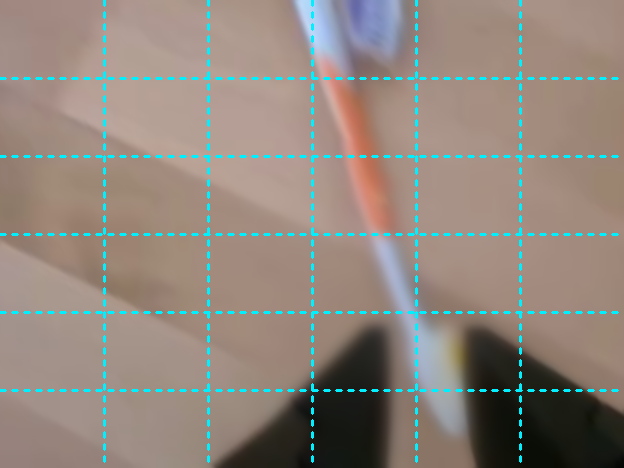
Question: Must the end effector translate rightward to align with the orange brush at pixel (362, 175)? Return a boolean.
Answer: false

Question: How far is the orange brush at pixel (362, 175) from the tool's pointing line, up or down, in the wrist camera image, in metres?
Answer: up 0.011

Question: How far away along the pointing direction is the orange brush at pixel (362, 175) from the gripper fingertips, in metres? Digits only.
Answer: 0.095

